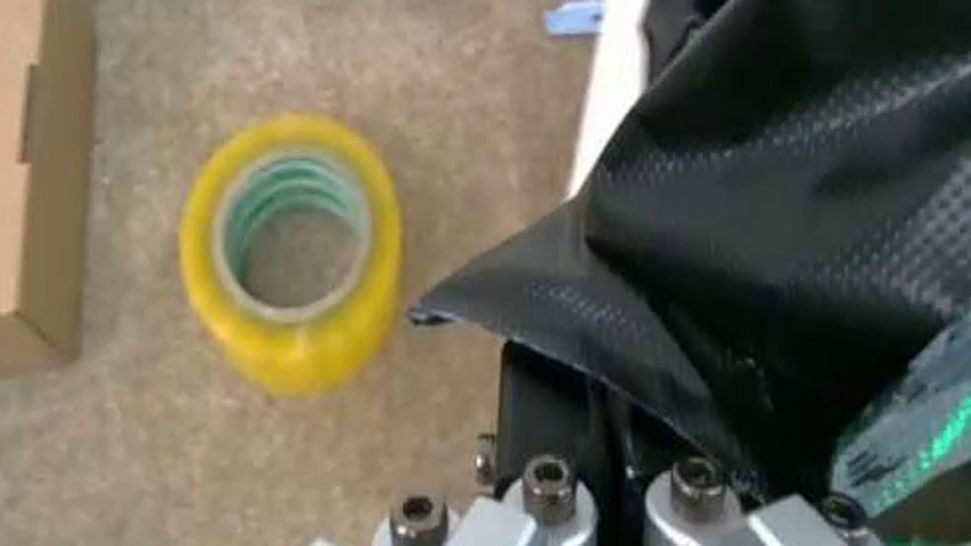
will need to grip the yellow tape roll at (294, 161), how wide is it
11.3 centimeters.
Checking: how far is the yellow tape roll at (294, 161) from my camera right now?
35.8 centimeters.
